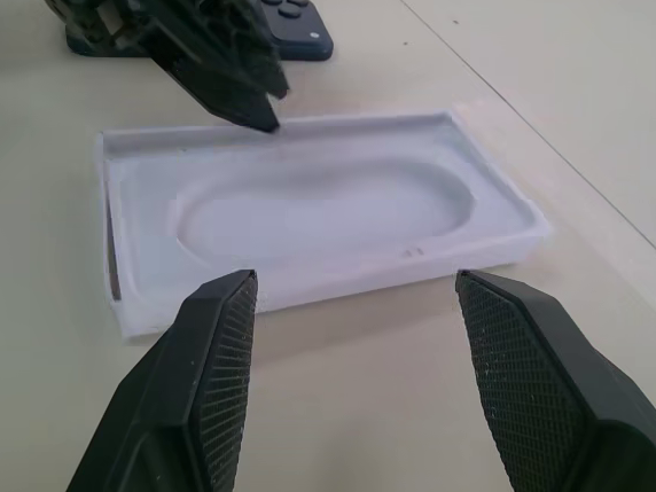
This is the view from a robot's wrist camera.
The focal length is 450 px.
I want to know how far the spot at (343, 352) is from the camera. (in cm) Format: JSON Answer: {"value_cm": 16.1}
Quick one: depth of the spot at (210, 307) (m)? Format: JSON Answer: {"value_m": 0.074}
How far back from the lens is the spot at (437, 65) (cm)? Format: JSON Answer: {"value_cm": 33.1}
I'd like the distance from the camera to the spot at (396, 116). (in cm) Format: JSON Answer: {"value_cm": 25.3}
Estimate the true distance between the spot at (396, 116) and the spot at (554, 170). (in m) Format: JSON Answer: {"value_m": 0.101}
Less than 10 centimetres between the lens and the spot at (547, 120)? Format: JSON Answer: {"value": false}
